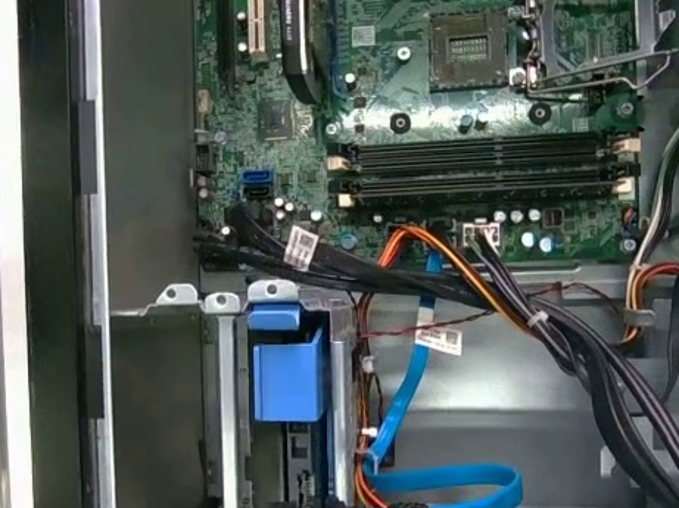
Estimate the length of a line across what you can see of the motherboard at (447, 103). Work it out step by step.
Real size ≈ 24.6 cm
Endpoints: (196, 103), (639, 103)
Apparent size = 639 - 196 = 443 px
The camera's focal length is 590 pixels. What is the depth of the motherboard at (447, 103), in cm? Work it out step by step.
Depth = focal length × real size / apparent size = 590 × 24.6 / 443 = 32.8 cm
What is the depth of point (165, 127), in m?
0.30
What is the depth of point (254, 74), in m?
0.34
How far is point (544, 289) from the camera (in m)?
0.32
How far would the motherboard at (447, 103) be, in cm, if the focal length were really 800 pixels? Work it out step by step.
Depth = focal length × real size / apparent size = 800 × 24.6 / 443 = 44.4 cm
